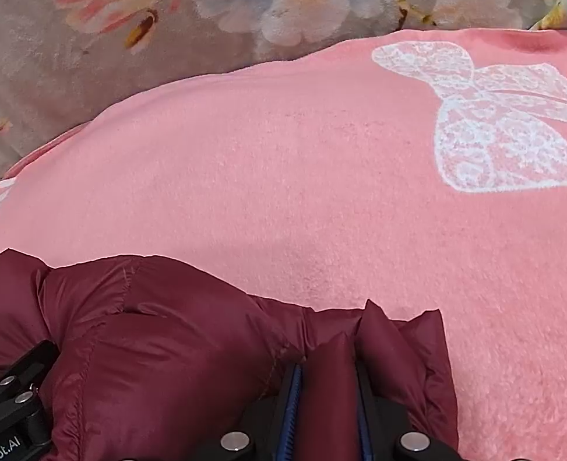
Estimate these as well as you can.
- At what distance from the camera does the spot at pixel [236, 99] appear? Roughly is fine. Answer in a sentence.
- The distance from the camera to the spot at pixel [236, 99] is 30 cm.
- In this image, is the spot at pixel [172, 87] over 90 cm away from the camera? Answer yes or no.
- No
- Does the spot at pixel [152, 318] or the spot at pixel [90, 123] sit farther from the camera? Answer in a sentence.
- Looking at the spot at pixel [152, 318] and the spot at pixel [90, 123], the one further back is the spot at pixel [90, 123].
